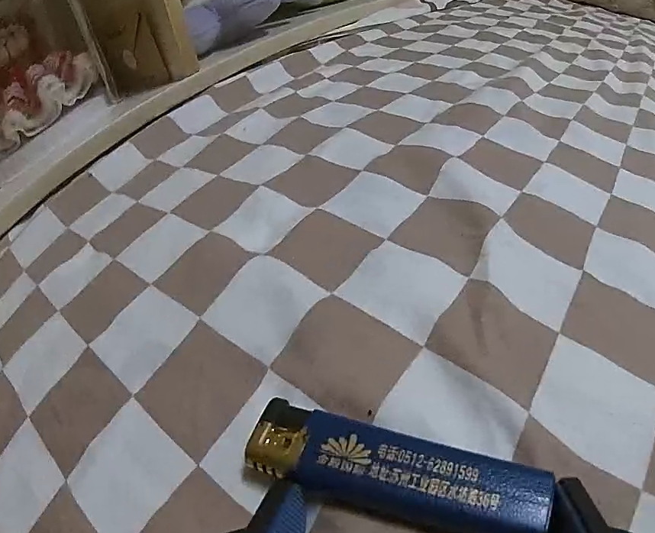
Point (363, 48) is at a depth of 44 cm.
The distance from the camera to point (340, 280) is 17 cm.
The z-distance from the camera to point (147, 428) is 14 cm.
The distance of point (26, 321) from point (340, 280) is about 16 cm.
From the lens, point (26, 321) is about 20 cm away.
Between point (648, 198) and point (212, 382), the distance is 22 cm.
